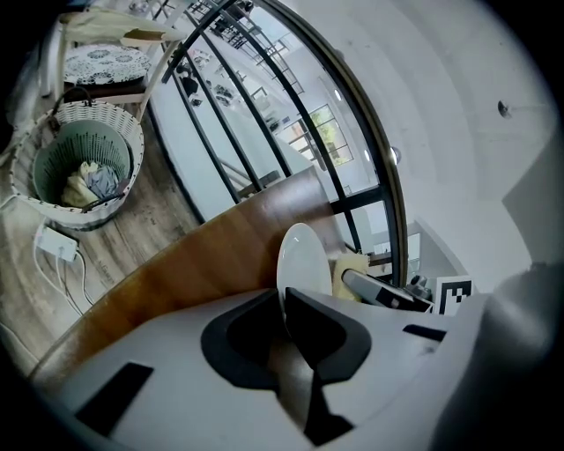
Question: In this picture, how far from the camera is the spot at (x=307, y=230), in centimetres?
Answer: Close to 16.8 centimetres.

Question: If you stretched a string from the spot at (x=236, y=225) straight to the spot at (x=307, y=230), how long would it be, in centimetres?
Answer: Approximately 9.4 centimetres.

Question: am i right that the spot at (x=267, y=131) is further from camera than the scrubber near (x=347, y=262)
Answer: yes

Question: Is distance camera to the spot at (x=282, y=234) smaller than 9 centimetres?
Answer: no

